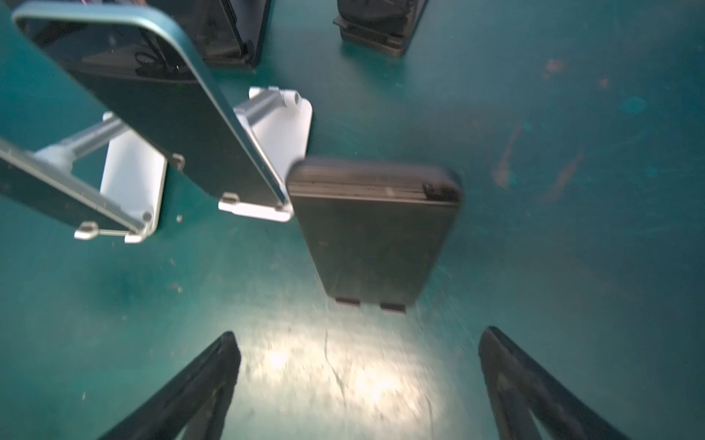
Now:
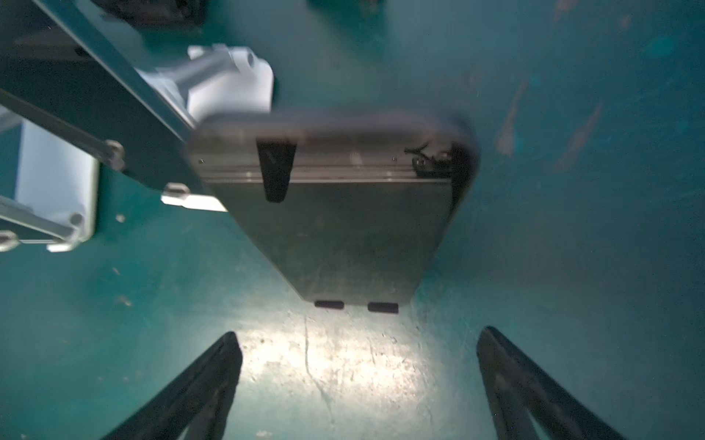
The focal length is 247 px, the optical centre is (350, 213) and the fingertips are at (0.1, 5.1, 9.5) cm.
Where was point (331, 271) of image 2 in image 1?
[349, 275]
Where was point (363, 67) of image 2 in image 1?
[385, 107]
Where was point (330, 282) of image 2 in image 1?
[348, 284]
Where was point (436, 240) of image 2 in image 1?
[436, 253]
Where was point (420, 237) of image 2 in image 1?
[426, 250]
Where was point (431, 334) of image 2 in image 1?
[433, 334]
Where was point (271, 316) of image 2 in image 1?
[298, 309]
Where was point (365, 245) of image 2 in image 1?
[379, 255]
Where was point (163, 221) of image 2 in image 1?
[213, 223]
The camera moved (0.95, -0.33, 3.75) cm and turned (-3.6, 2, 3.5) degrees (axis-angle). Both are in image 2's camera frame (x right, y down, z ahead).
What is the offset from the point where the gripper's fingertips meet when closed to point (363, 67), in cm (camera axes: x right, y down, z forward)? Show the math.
In image 1: (385, 107)
Lens distortion: small
Corrected for the turn = (385, 107) rotated by (3.6, -2, -3.5) degrees = (370, 87)
Parallax in y = 87 - 67 = 20 px
Pixels from centre = 87 - 213 = -126 px
Depth = (focal length · move down - pixels from centre · move ahead) / parallax = (247 · (-0.33) - (-126) · 3.75) / 20 = (-81.51 - (-472.5)) / 20 = 390.99 / 20 = 19.5 cm
Right of the camera ≈ 1.0 cm
Down from the camera ≈ -10.7 cm
From the fingertips = (right, down, depth) - fingertips = (1.0, -10.7, 19.5) - (0.1, 5.1, 9.5) = (0.9, -15.8, 10.0) cm
Between the fingers? no
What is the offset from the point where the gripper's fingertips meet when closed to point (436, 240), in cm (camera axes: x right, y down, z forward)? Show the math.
In image 1: (436, 253)
Lens distortion: small, but non-square pixels can throw off triangulation
Depth ≈ 8.5 cm
Right of the camera = (x - centre x) · depth / focal length = (436 - 350) · 8.5 / 247 = 3.0 cm
Down from the camera = (y - centre y) · depth / focal length = (240 - 213) · 8.5 / 247 = 0.9 cm
From the fingertips = (right, down, depth) - fingertips = (3.0, 0.9, 8.5) - (0.1, 5.1, 9.5) = (2.9, -4.2, -1.0) cm
Between the fingers? no
